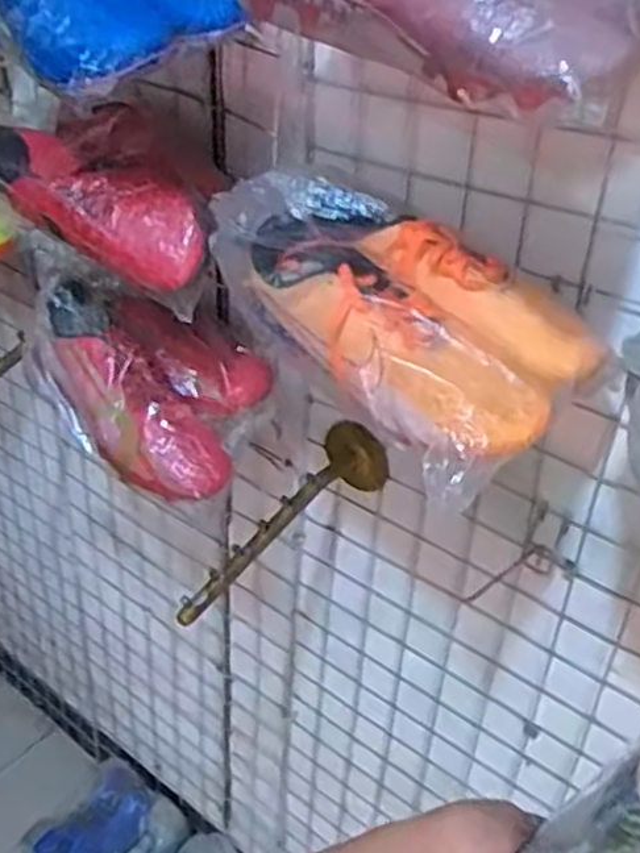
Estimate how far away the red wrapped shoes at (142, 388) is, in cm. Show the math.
Edge pixels: (42, 294), (267, 394)
Physical span ≈ 23.1 cm
Span in pixels = √((267 − 42)² + (394 − 294)²) = 246 px
Focal length ≈ 880 px
Depth = focal length × physical span / span in pixels = 880 × 23.1 / 246 = 82.6 cm
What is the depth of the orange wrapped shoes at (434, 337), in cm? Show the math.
Edge pixels: (255, 176), (540, 438)
Physical span ≈ 26.3 cm
Span in pixels = √((540 − 255)² + (438 − 176)²) = 387 px
Depth = focal length × physical span / span in pixels = 880 × 26.3 / 387 = 59.8 cm
